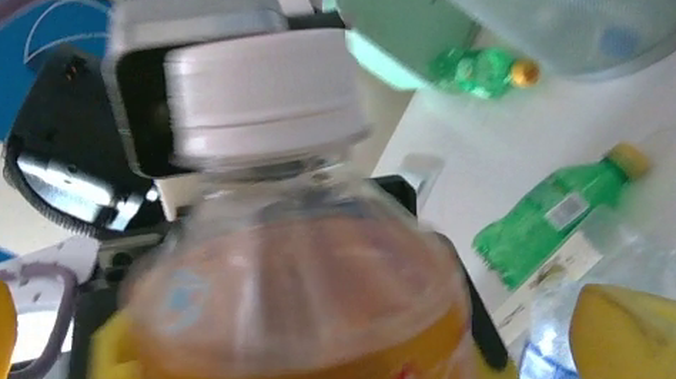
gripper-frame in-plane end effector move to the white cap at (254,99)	0.3 inches left, 1.3 inches up
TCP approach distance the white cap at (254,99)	0.6 inches
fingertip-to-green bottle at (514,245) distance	17.4 inches
